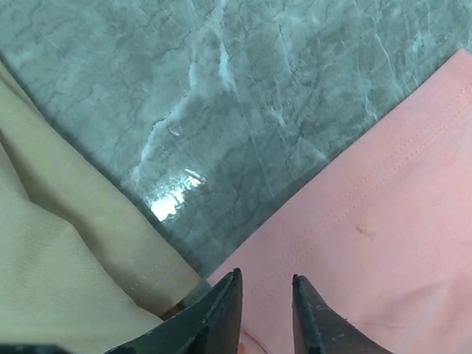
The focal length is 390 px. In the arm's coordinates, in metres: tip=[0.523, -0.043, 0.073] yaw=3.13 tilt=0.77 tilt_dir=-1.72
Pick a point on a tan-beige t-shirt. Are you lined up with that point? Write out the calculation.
Tan-beige t-shirt: at (33, 245)
Spot straight below the gripper: (256, 257)
Error right in the picture: about -0.094 m
Error up in the picture: about 0.012 m
Picture right, in the arm's axes = (cos(yaw), sin(yaw)) = (cos(3.13), sin(3.13)) = (-1.000, 0.012)
Picture up, in the arm's axes = (-sin(yaw), cos(yaw)) = (-0.012, -1.000)
Move = error right * picture right + error up * picture up = -0.094 * (-1.000, 0.012) + 0.012 * (-0.012, -1.000) = (0.094, -0.013) m
Target = tip + move = (0.523, -0.043) + (0.094, -0.013) = (0.617, -0.056) m
Distance to move = sqrt(0.094^2 + (-0.013)^2) = 0.095 m
Lined up (within 0.02 m)? 0.095 >= 0.02, so no
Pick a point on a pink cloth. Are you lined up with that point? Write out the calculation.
Pink cloth: at (444, 194)
Spot straight below the gripper: (256, 257)
Error right in the picture: about 0.102 m
Error up in the picture: about 0.034 m
Picture right, in the arm's axes = (cos(yaw), sin(yaw)) = (cos(3.13), sin(3.13)) = (-1.000, 0.012)
Picture up, in the arm's axes = (-sin(yaw), cos(yaw)) = (-0.012, -1.000)
Move = error right * picture right + error up * picture up = 0.102 * (-1.000, 0.012) + 0.034 * (-0.012, -1.000) = (-0.102, -0.033) m
Target = tip + move = (0.523, -0.043) + (-0.102, -0.033) = (0.421, -0.076) m
Distance to move = sqrt((-0.102)^2 + (-0.033)^2) = 0.107 m
Lined up (within 0.02 m)? 0.107 >= 0.02, so no
